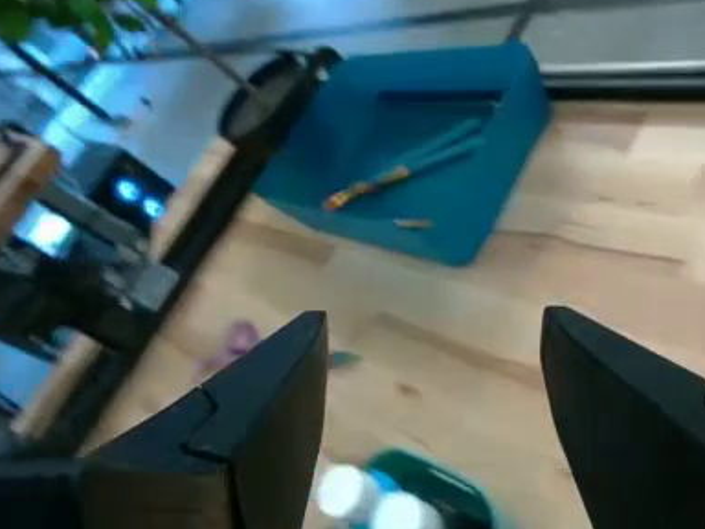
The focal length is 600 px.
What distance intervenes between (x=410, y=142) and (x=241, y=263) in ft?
0.78

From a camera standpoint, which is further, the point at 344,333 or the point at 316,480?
the point at 344,333

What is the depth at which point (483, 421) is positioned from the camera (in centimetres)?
39.8

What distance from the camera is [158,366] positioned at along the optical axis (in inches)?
26.74

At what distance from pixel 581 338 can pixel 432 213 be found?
44.1 centimetres

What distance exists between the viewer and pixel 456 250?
453mm

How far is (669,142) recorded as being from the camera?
413 millimetres

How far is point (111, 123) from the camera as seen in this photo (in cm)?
418.4

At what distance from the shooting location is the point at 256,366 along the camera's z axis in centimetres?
8.1

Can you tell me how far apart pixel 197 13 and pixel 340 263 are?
4500mm

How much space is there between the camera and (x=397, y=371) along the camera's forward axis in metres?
0.47

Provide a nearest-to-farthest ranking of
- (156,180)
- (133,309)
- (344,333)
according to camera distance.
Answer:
1. (344,333)
2. (133,309)
3. (156,180)

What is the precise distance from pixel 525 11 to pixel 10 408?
2.02m

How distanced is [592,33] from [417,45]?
78.3cm

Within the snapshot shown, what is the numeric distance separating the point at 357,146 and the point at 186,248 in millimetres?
257

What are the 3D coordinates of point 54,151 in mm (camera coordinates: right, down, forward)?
(-752, -287, 1543)

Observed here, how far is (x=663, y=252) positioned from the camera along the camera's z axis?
0.38 metres

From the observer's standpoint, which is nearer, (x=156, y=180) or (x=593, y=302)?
(x=593, y=302)

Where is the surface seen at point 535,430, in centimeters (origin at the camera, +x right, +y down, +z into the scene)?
(11.5, 10.4, 37.2)

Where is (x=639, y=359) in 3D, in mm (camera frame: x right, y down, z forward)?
(40, 13, 81)

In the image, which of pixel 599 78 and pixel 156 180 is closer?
pixel 599 78

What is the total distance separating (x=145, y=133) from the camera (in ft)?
12.29

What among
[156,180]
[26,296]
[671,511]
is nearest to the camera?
[671,511]
